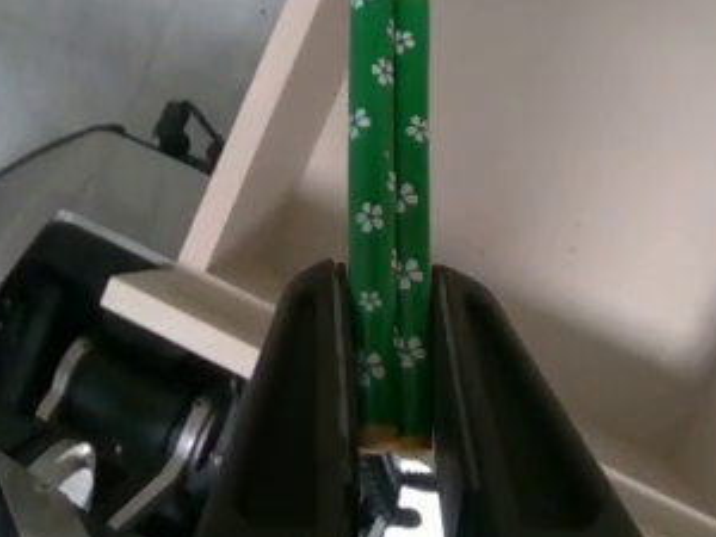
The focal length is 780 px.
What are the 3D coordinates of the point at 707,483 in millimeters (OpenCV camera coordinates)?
(200, 123, 443)

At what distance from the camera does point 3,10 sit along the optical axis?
37.98 inches

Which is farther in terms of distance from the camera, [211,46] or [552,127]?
[211,46]

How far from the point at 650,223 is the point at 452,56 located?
0.172 m

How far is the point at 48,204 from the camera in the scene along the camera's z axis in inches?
28.19

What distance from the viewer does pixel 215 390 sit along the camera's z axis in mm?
766

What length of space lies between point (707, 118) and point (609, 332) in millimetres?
151

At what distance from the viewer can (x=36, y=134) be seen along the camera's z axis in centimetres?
97.9

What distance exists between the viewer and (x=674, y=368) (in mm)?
524

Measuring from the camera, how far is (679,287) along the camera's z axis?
1.708 ft

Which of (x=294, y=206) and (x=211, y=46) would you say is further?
(x=211, y=46)

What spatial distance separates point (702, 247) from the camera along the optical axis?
515 mm

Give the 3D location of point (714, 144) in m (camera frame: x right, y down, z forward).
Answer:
(0.227, -0.079, 0.506)

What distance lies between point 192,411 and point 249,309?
0.366 meters

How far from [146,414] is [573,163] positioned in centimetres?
45.9

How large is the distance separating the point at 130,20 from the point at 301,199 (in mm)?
511

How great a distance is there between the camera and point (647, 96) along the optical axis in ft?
1.675

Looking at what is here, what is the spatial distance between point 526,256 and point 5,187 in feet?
1.637

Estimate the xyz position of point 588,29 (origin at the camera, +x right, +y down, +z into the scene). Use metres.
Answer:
(0.148, -0.153, 0.512)

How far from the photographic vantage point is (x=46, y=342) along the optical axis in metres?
0.759
